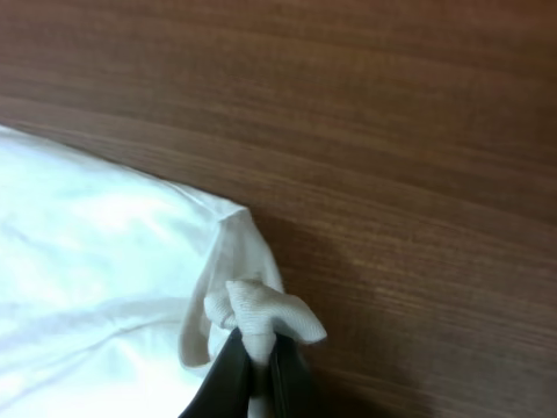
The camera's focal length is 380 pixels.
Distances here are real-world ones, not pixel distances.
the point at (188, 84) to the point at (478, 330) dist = 20 cm
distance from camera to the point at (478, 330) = 19 cm
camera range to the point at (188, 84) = 21 cm
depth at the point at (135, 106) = 22 cm
